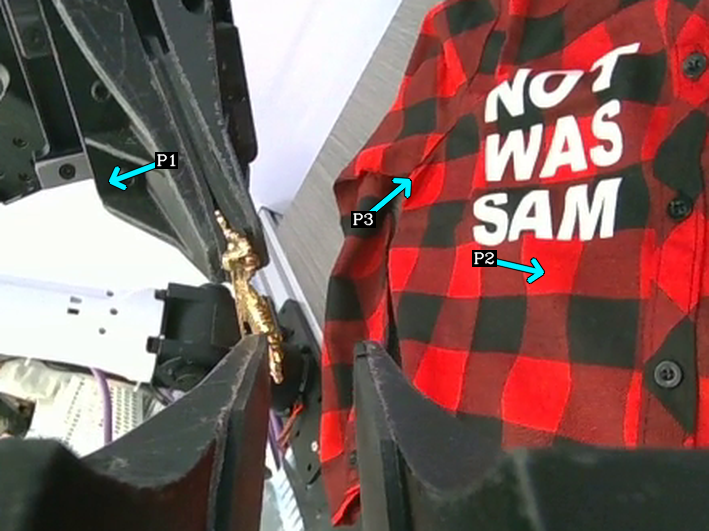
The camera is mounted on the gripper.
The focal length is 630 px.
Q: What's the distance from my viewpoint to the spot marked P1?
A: ~21.0 centimeters.
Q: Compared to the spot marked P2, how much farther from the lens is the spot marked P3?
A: ~14.1 centimeters.
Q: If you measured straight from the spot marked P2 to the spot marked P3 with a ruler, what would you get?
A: ~17.2 centimeters.
